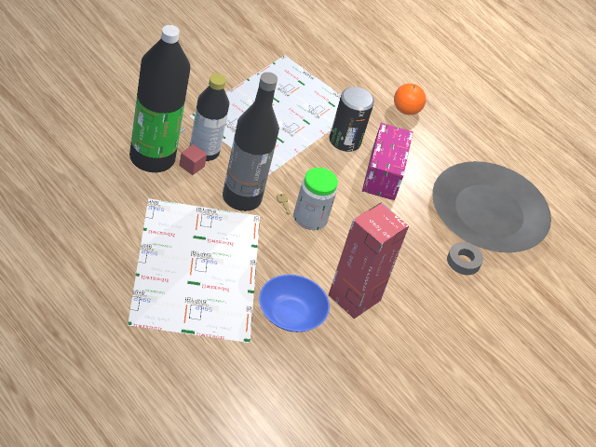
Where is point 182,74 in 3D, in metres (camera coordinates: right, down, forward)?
(-0.204, -0.262, 2.227)

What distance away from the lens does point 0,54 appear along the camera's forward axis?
2.52 metres

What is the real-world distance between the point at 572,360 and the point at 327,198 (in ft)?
1.73

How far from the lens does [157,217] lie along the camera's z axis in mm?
2313

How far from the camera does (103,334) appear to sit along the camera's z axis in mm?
2117

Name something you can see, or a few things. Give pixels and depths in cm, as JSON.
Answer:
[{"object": "box", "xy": [368, 260], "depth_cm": 213.4}, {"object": "bottle", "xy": [159, 103], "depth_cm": 225.6}]

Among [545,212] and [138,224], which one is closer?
[138,224]

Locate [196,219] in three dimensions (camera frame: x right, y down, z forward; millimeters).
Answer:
(-186, -8, 2328)

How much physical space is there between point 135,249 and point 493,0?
3.847ft

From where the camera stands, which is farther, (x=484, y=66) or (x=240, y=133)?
(x=484, y=66)

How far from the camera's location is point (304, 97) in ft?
8.55

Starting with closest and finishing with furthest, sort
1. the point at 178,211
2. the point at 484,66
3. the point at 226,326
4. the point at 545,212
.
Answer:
the point at 226,326, the point at 178,211, the point at 545,212, the point at 484,66

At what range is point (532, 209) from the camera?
2.50 m

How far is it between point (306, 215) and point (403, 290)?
224 mm

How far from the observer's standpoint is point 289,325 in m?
2.20

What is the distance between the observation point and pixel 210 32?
2690 mm

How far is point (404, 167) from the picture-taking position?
2420mm

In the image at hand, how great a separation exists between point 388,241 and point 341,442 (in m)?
0.34
